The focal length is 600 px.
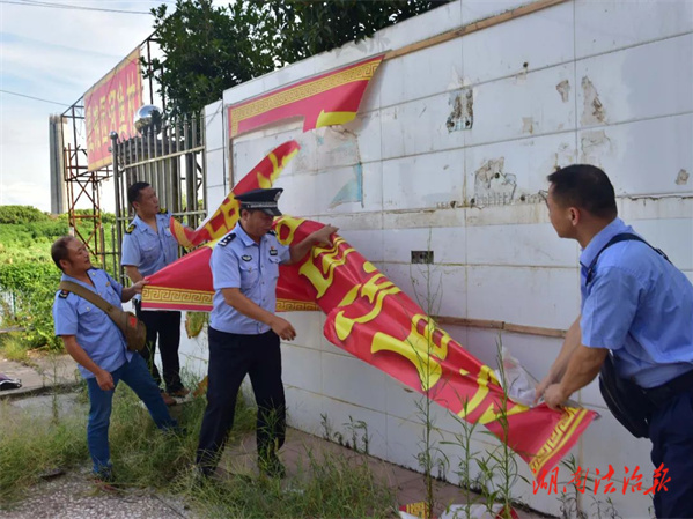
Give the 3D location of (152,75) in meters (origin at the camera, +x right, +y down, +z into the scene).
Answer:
(-2.56, -2.42, 7.88)

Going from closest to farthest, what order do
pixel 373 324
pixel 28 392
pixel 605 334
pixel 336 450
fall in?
pixel 605 334
pixel 373 324
pixel 336 450
pixel 28 392

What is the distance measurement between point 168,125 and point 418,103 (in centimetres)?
336

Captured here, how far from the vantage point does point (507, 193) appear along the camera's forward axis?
3175 millimetres

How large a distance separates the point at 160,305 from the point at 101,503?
4.08 ft

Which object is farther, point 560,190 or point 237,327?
point 237,327

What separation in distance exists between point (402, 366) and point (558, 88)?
158 cm

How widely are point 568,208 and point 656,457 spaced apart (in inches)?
36.0

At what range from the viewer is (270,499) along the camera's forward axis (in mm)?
3219

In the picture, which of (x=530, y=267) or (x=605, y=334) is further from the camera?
(x=530, y=267)

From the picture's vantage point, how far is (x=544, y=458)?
8.03 feet

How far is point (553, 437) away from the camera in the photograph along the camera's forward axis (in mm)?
2431

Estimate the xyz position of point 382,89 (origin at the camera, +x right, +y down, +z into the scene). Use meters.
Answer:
(0.23, -1.10, 3.86)

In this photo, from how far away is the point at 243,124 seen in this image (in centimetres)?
504

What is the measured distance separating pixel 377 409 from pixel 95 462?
183cm

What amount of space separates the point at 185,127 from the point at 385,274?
116 inches

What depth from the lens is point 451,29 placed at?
342 cm

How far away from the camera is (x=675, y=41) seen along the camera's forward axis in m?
2.51

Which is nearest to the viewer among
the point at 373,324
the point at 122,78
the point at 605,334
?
the point at 605,334

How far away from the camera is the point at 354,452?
160 inches

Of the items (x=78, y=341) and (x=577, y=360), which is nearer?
(x=577, y=360)

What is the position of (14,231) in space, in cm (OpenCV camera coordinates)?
(-1599, -134, 2884)

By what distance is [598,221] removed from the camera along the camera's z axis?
6.91ft
